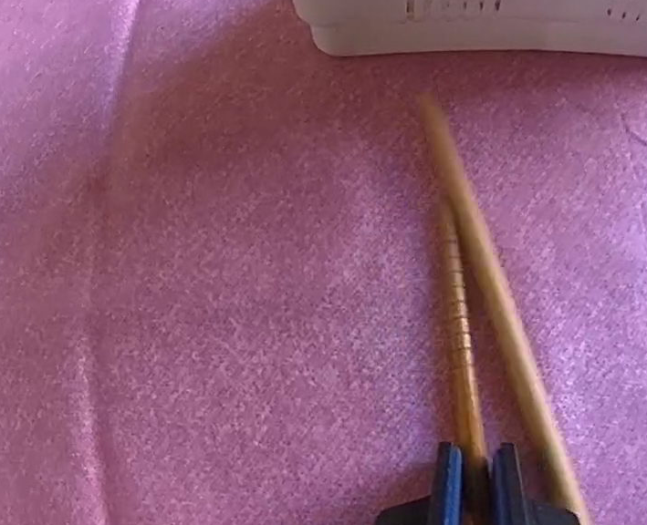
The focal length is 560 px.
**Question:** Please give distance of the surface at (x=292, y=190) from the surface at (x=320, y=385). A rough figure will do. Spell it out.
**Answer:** two inches

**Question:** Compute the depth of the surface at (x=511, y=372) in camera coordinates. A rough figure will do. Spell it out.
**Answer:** five inches

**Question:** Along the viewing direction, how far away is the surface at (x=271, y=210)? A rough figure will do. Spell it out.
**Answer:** six inches

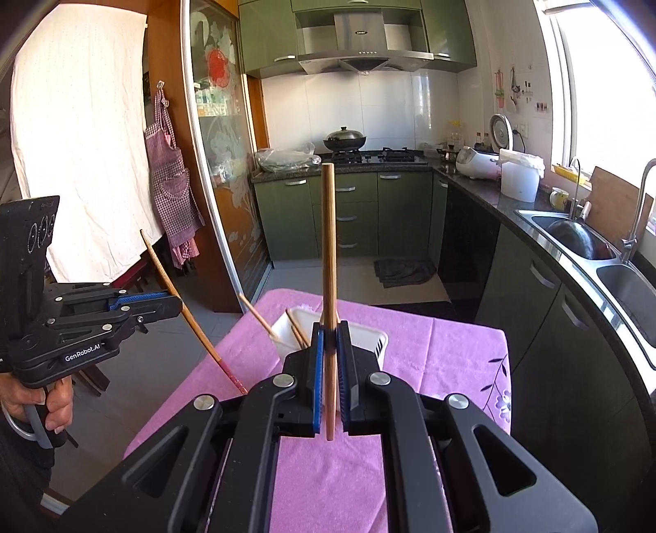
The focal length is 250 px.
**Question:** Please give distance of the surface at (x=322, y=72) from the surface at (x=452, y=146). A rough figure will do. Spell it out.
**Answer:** forty-eight inches

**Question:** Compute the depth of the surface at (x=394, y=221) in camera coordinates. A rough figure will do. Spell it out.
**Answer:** seventy inches

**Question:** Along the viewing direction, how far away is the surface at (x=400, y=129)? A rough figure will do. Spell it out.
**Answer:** seventy-three inches

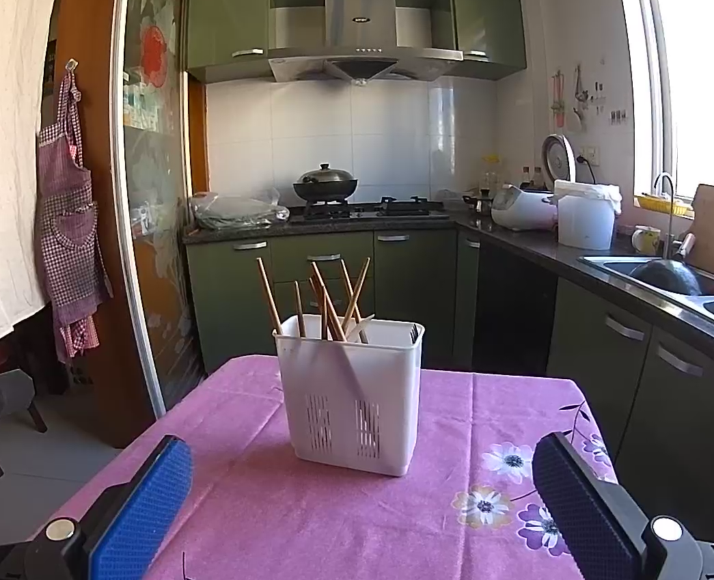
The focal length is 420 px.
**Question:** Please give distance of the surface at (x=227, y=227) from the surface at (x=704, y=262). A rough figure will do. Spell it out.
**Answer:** seventy-six inches

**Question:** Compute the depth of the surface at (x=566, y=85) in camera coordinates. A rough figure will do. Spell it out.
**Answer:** sixty-six inches

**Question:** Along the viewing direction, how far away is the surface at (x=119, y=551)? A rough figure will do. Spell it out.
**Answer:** three inches

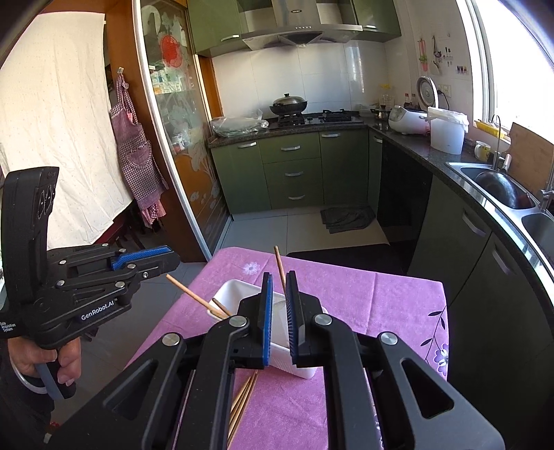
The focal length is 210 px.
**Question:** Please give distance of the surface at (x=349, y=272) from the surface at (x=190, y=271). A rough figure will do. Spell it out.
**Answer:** fifty-five inches

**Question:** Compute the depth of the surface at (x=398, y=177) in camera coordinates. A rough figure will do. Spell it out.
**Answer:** forty-two inches

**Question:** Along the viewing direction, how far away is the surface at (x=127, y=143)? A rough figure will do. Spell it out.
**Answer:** thirty-eight inches

